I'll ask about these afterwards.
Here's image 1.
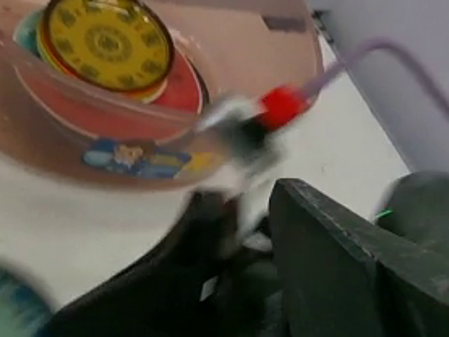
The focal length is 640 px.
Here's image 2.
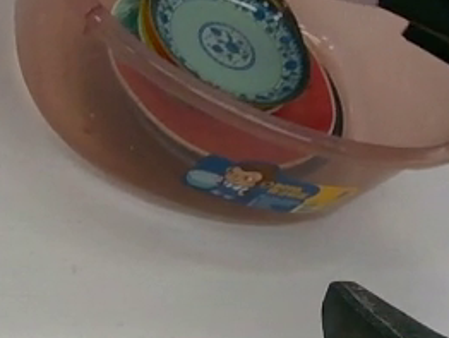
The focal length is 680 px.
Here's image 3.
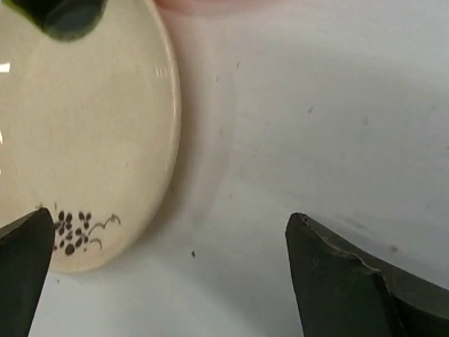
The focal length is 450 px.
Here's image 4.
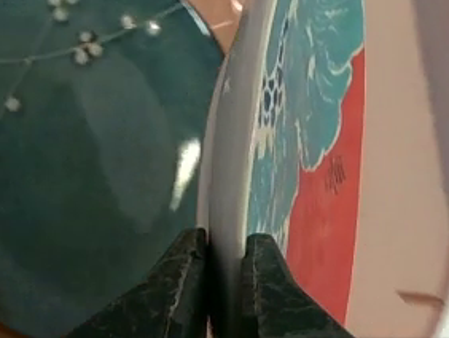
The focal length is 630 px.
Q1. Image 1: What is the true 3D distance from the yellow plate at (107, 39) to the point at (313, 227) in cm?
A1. 59.2

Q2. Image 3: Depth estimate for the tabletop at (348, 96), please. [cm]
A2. 14.8

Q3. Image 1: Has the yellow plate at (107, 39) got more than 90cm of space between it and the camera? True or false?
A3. false

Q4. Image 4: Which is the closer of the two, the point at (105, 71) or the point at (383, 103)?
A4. point at (105, 71)

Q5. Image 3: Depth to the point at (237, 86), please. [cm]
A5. 17.0

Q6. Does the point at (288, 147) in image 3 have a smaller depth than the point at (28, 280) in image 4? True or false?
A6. true

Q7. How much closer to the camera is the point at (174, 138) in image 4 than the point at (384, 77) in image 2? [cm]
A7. 32.1

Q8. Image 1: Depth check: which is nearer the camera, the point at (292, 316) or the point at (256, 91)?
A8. point at (292, 316)

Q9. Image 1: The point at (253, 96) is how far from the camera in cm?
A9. 75.3

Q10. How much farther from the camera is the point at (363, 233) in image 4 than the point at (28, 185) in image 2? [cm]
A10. 7.6

